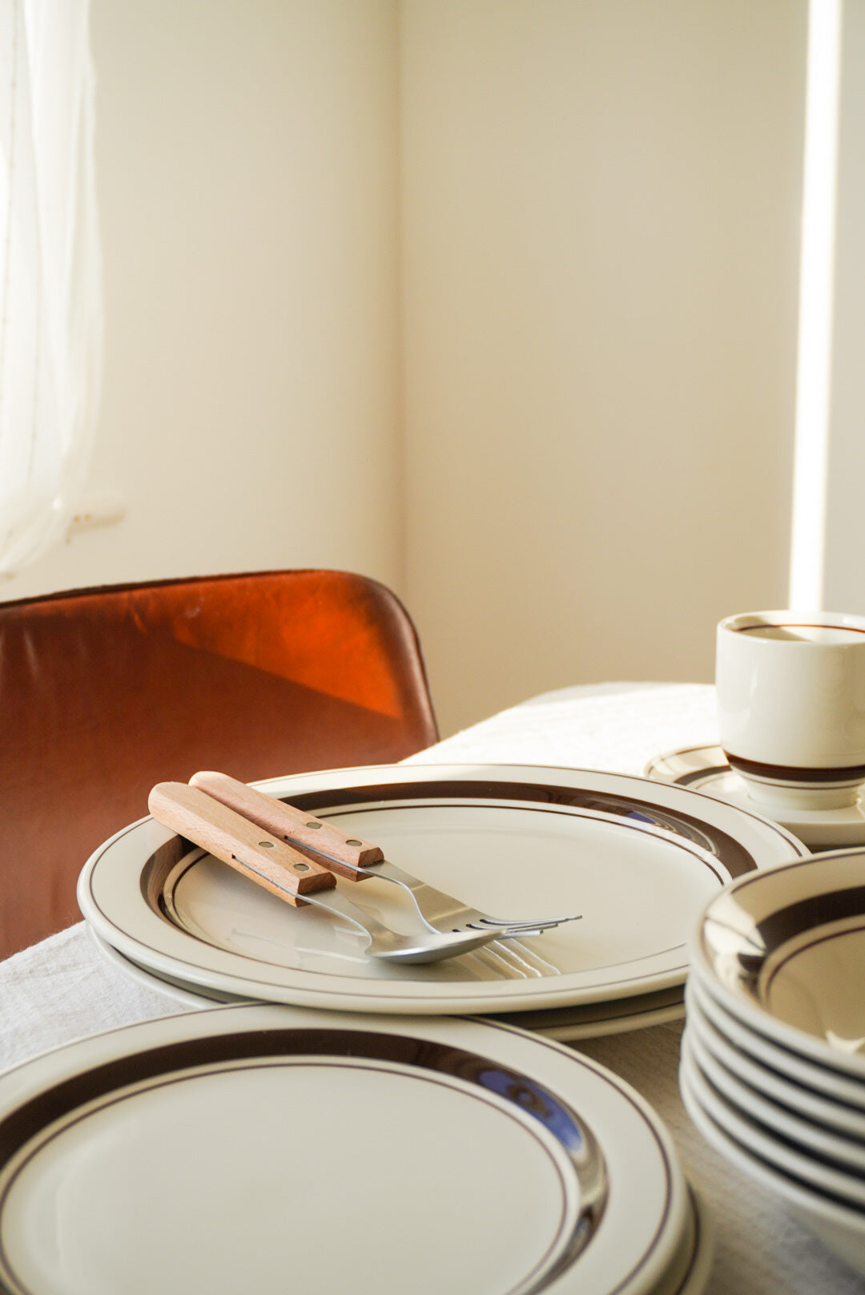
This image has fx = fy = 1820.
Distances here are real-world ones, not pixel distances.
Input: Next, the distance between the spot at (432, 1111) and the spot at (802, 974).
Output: 11.2 cm
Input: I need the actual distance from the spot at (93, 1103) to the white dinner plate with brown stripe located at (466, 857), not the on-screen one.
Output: 22.6 cm
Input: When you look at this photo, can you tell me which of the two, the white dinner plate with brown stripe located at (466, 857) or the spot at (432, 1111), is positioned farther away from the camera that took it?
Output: the white dinner plate with brown stripe located at (466, 857)
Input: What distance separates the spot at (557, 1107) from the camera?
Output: 50.3 cm
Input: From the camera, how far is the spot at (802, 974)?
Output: 51.6 cm
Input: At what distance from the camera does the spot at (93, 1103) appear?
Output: 51.7 cm
